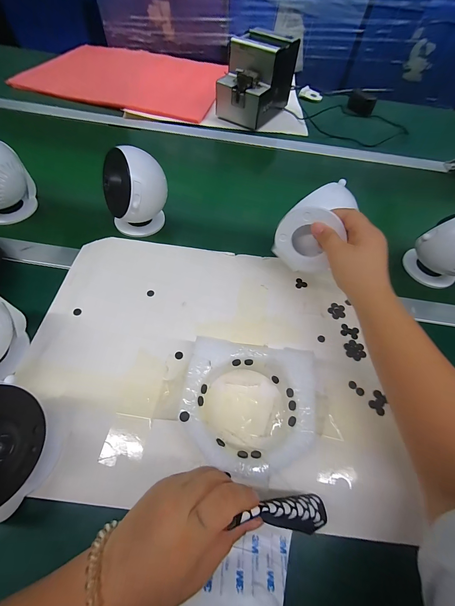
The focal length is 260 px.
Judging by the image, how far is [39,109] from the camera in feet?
2.377

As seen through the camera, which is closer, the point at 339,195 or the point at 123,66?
the point at 339,195

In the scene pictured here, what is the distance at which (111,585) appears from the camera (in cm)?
16.7

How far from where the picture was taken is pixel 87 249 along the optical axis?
415mm

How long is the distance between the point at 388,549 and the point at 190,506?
8.14 inches

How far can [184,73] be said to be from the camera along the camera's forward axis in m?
0.844

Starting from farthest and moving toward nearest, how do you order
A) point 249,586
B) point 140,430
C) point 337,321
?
point 337,321
point 140,430
point 249,586

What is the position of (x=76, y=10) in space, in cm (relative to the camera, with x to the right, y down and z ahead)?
(-93.1, -180.7, 159.5)

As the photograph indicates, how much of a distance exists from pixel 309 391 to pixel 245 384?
77mm

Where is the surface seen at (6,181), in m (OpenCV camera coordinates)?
(-0.337, -0.186, 0.394)

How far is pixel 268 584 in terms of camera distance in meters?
0.227

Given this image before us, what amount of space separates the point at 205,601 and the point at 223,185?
47.71 inches

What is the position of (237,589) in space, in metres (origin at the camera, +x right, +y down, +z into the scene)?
(0.008, 0.246, 0.222)

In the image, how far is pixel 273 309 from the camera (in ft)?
1.267

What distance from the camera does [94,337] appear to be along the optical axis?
0.346m

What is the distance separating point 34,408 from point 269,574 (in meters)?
0.265

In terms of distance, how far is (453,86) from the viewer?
86.5cm

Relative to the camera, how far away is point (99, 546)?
0.613 ft

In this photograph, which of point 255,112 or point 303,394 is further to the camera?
point 255,112

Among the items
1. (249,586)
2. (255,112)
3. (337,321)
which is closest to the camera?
(249,586)

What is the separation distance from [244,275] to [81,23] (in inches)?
91.56

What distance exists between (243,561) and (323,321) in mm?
283
